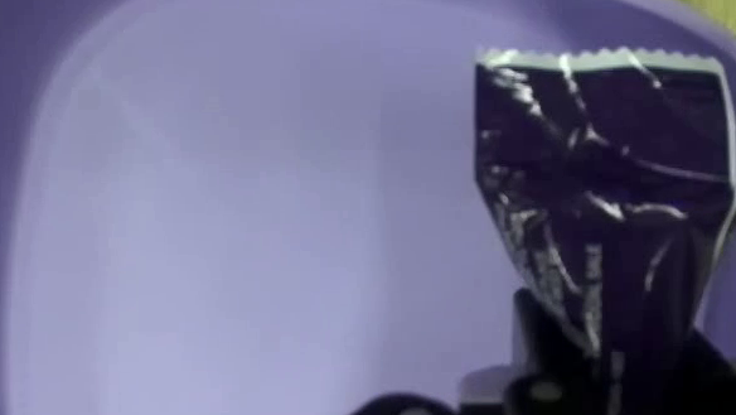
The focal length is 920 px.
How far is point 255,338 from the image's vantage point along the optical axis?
21.3 cm

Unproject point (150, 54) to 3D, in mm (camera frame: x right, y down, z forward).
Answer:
(-44, -31, 193)

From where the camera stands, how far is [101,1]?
0.186 meters

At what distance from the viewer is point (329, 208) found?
202mm

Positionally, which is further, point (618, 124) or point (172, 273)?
point (172, 273)

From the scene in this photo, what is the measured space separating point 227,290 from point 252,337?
0.013m

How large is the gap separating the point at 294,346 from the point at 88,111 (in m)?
0.068

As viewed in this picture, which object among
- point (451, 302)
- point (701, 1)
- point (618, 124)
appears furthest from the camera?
point (451, 302)

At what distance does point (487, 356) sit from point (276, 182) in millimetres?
63

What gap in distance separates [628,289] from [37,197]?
0.130 meters

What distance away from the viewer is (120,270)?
209 mm

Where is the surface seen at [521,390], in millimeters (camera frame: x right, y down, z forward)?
(21, 25, 122)

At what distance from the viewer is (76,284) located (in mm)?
211

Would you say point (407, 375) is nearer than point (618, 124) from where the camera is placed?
No

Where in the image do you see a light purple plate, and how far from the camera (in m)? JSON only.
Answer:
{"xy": [194, 223], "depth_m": 0.205}

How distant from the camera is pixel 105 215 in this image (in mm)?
205

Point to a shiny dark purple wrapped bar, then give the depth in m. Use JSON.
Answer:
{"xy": [610, 148], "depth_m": 0.136}

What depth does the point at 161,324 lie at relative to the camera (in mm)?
213

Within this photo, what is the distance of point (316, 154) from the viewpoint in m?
0.198
